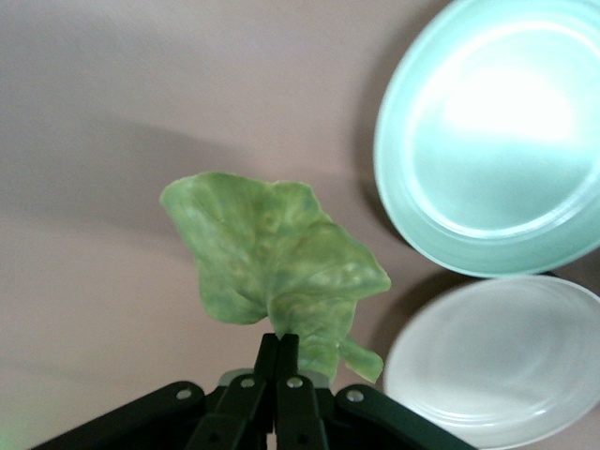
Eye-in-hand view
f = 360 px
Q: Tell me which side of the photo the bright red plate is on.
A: There is no bright red plate; the plates on the right side are a light turquoise one and a whitish one.
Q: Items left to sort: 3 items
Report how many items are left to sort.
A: There are 3 items left to sort.
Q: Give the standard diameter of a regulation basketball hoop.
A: A regulation basketball hoop is 18 inches (about 46 cm) in diameter.
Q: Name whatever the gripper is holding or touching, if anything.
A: The gripper is holding a green, leafy item that looks like a piece of lettuce.
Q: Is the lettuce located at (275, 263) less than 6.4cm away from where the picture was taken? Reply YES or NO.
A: NO
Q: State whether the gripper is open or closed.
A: The gripper's fingers are brought together, so it is closed.
